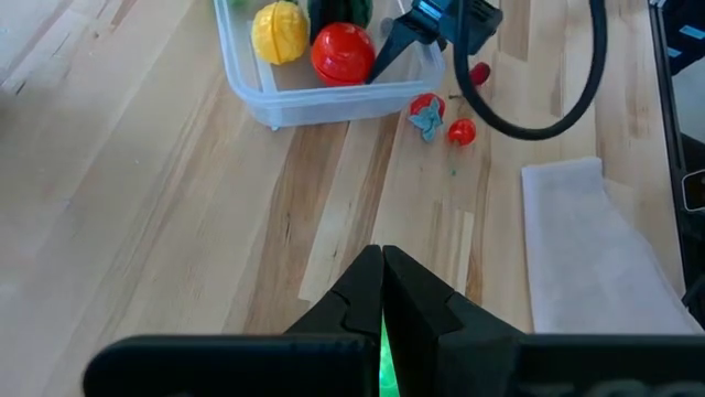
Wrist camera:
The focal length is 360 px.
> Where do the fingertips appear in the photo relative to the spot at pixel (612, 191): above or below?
Below.
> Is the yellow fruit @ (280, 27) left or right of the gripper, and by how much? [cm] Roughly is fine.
Left 8 centimeters.
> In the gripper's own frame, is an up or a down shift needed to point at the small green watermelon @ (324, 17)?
Up.
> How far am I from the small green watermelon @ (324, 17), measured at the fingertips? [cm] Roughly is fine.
Approx. 28 centimeters.
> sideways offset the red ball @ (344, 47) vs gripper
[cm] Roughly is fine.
Left 2 centimeters.
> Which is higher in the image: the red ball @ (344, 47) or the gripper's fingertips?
The red ball @ (344, 47).
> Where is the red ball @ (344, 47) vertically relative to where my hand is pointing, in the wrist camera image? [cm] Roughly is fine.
Up 7 centimeters.
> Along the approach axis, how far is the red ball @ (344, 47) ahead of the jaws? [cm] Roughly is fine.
Approx. 23 centimeters.
